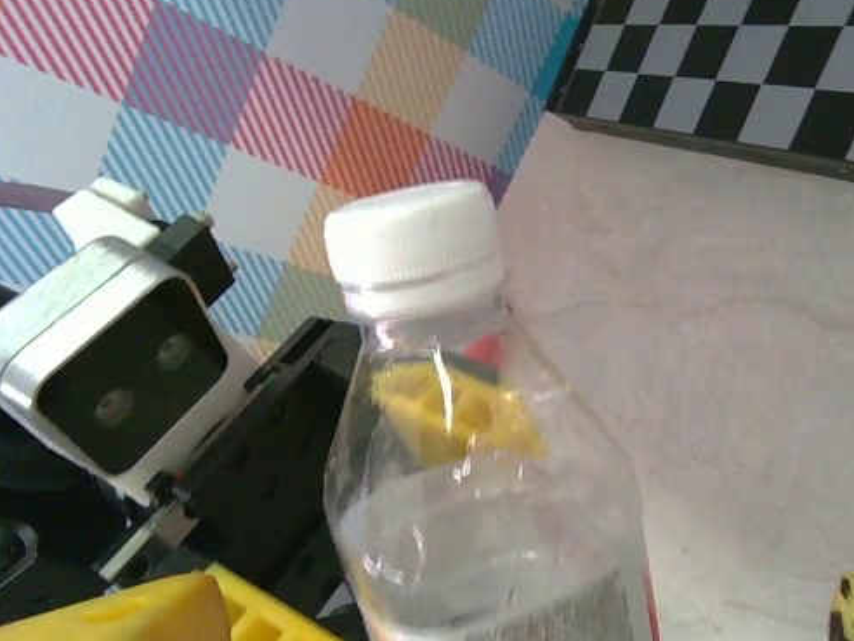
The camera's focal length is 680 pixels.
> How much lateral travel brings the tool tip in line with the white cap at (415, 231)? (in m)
left: 0.019 m
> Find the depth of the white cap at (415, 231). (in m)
0.114 m
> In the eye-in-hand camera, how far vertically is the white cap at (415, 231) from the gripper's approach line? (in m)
up: 0.040 m
